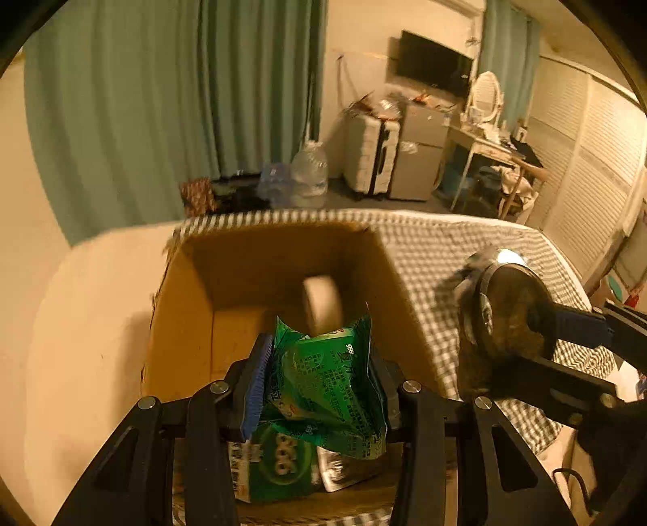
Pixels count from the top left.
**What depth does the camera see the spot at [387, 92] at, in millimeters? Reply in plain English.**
In camera coordinates, the spot at [387, 92] has a depth of 1498 mm.

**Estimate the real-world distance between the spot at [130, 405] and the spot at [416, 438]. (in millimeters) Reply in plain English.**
The Euclidean distance from the spot at [130, 405] to the spot at [416, 438] measures 357 mm.

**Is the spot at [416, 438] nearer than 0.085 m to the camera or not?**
yes

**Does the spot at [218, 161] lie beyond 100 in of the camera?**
no

